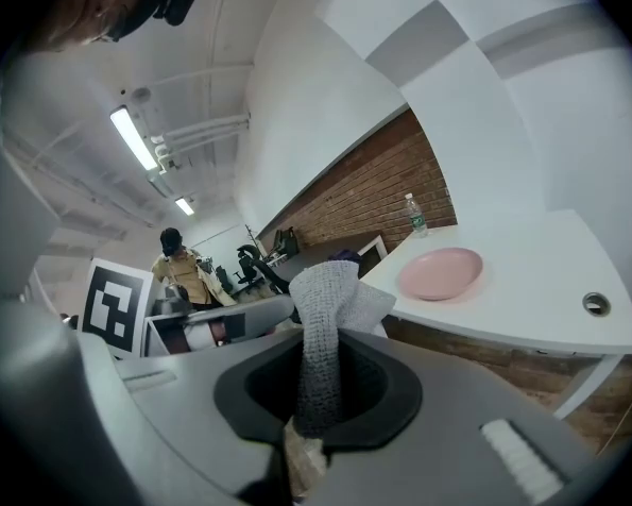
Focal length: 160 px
**Question:** From where this photo was taken, how far away is the cloth at pixel <323, 297>?
**Answer:** The camera is separated from the cloth at pixel <323, 297> by 0.09 metres.

**Question:** In this picture, how far from the camera is pixel <347, 103>?
**Answer:** The range from the camera to pixel <347, 103> is 0.77 metres.

**Question:** Quick one: depth of pixel <293, 264>?
**Answer:** Judging by eye, pixel <293, 264> is 1.67 metres from the camera.

